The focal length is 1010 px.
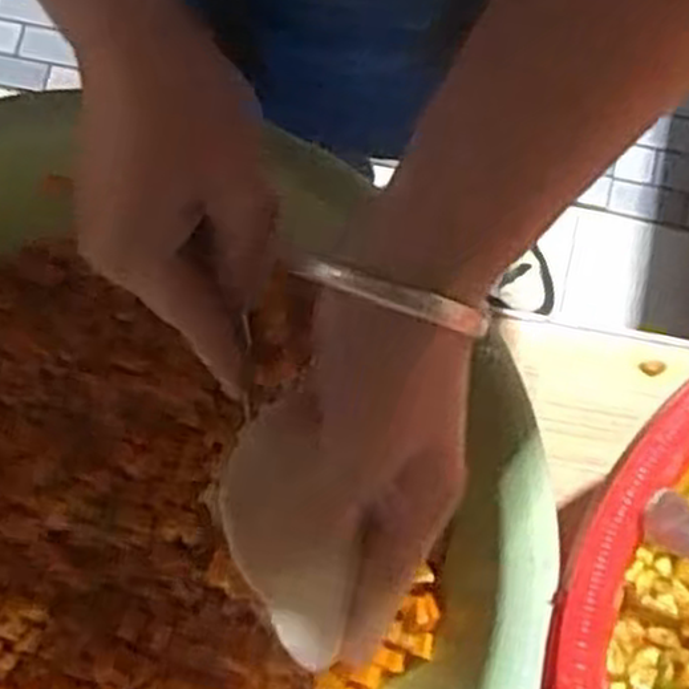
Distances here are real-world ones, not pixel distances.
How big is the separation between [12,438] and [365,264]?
21.6cm

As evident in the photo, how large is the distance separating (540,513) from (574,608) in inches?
1.44

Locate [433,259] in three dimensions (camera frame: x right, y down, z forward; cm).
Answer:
(2.8, -2.7, 32.6)

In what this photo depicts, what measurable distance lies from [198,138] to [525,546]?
19.9 centimetres

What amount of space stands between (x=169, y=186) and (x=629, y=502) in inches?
8.08

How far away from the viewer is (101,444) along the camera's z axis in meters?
0.463

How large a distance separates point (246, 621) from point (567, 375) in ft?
0.694

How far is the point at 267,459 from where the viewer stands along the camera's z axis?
0.339 metres

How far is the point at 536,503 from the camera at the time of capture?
0.397 meters

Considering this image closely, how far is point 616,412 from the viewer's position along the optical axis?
1.727ft

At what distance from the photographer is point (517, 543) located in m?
0.396

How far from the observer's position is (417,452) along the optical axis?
12.49 inches

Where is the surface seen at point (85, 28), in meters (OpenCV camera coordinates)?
(-0.084, -0.102, 0.317)

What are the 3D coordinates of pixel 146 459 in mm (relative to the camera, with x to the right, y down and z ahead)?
(-96, 55, 476)

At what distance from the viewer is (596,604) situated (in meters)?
0.380

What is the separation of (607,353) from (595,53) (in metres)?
0.255

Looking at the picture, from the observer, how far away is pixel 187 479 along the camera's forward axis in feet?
1.540

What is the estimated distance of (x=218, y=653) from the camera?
44.9 cm
